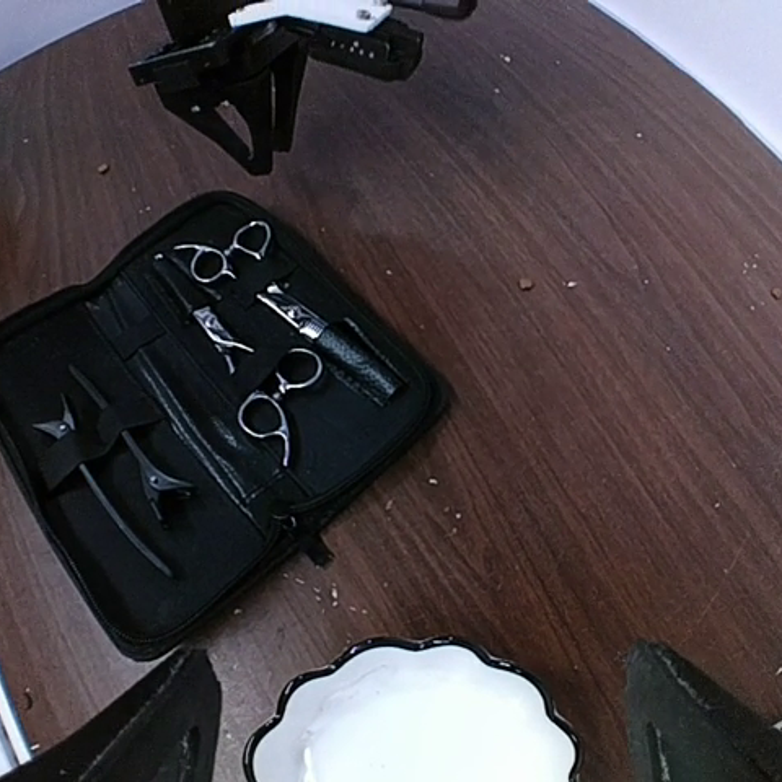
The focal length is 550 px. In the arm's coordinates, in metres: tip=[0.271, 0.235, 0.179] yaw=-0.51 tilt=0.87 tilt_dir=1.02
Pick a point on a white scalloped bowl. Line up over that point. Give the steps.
White scalloped bowl: at (422, 717)
Spot straight below the gripper: (408, 660)
Error right in the image ≈ 0.006 m
Error up in the image ≈ -0.027 m
Image right, in the arm's axes = (cos(yaw), sin(yaw)) = (cos(-0.51), sin(-0.51)) = (0.873, -0.488)
Image up, in the arm's axes = (-sin(yaw), cos(yaw)) = (0.488, 0.873)
Move = error right × image right + error up × image up = 0.006 × (0.873, -0.488) + (-0.027) × (0.488, 0.873) = (-0.008, -0.026) m
Target = tip + move = (0.271, 0.235) + (-0.008, -0.026) = (0.263, 0.209) m
Length of the move = √((-0.008)² + (-0.026)²) = 0.027 m
Lined up already (within 0.02 m)? 0.027 ≥ 0.02, so no
